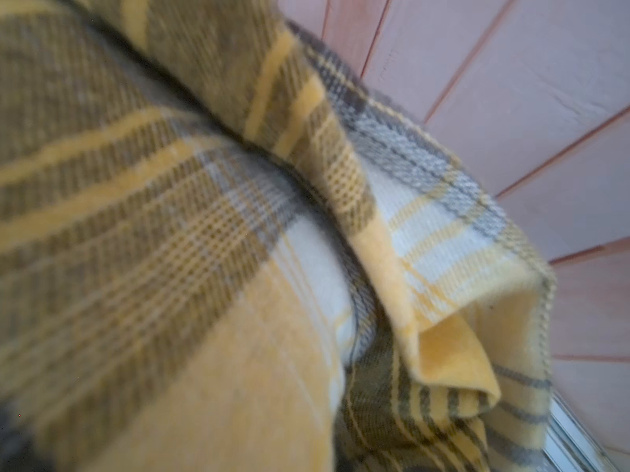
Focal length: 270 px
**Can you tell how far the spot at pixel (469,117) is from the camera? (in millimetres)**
167mm

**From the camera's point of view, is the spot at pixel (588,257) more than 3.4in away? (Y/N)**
Y

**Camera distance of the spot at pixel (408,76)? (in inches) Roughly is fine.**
7in

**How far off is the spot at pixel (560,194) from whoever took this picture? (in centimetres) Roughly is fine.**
16cm

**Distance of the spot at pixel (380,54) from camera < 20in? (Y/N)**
Y

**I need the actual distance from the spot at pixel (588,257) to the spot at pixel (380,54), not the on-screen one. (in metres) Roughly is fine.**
0.17m

